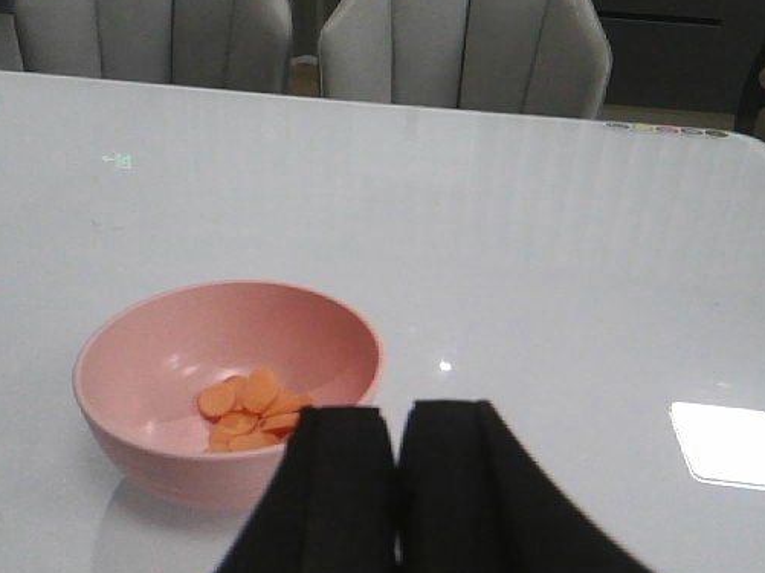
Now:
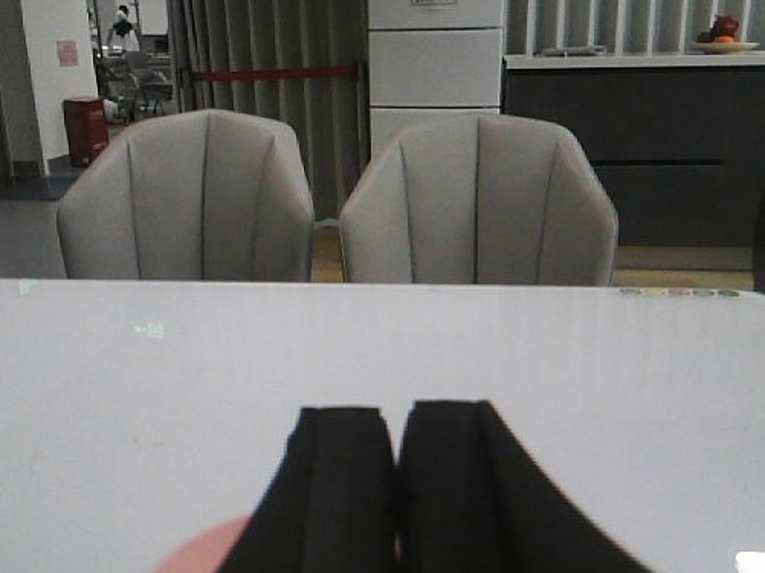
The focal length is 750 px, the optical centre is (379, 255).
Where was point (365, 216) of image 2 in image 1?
[348, 34]
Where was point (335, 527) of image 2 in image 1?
on the gripper
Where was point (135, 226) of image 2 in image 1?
[99, 31]
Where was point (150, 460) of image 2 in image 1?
[110, 246]
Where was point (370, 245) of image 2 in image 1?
[350, 68]
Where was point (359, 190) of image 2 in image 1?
[343, 6]
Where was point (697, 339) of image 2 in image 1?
[680, 174]
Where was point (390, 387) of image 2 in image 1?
[364, 197]
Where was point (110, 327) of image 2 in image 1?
[70, 122]
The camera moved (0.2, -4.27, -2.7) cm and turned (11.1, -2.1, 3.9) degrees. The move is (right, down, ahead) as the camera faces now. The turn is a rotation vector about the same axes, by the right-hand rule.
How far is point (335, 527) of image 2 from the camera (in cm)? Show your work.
Match in image 1: it moves with the camera, so can't triangulate
Depth ≈ 8.3 cm
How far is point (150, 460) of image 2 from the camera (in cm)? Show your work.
Match in image 1: (110, 246)
Lens distortion: small
Without the rotation = (110, 246) rotated by (-11.1, 2.1, -3.9) degrees = (141, 410)
Shift in y = 410 - 460 = -50 px
Pixels from centre = 410 - 255 = 155 px
Depth = (focal length × move down - pixels from centre × move ahead) / shift = (750 × (-4.27) - 155 × (-2.7)) / (-50) = (-3202.5 - (-418.5)) / (-50) = -2784 / (-50) = 55.7 cm
